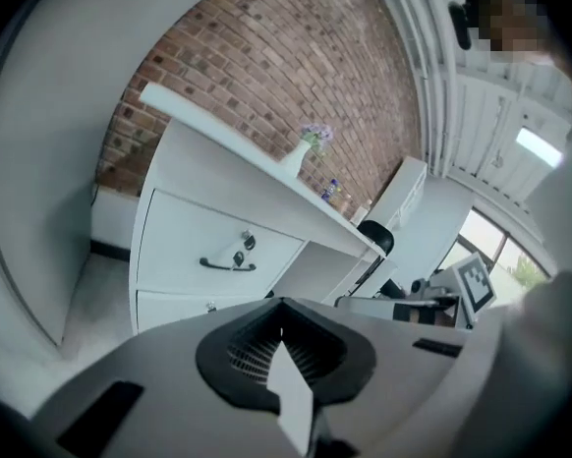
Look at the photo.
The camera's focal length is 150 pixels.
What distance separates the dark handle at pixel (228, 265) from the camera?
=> ~0.265 m
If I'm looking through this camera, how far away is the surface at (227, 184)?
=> ~0.180 m
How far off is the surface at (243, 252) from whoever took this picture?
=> ~0.263 m
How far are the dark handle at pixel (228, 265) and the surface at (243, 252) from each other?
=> ~0.040 m
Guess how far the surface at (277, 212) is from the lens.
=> ~0.251 m
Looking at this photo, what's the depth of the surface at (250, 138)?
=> ~0.621 m
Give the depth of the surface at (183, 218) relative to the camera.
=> ~0.176 m
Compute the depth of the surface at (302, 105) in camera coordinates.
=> ~0.638 m
